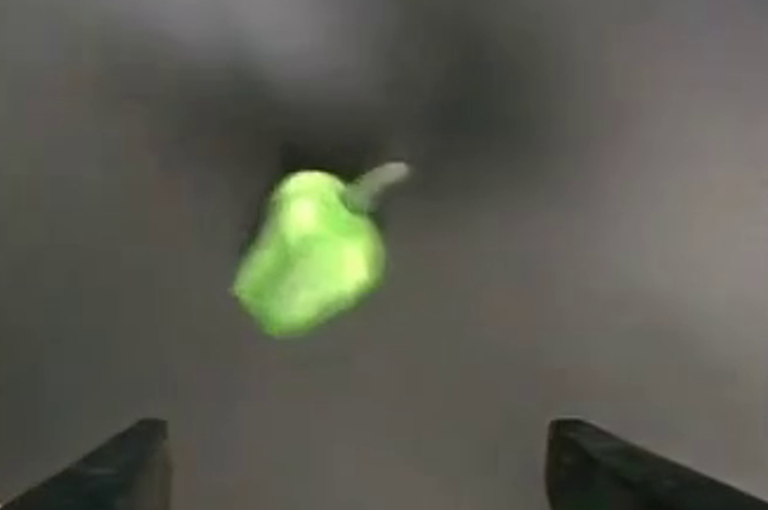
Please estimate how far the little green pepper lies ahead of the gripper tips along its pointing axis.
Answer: About 6.4 cm.
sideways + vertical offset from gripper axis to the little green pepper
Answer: 1.0 cm to the left, 1.3 cm up.
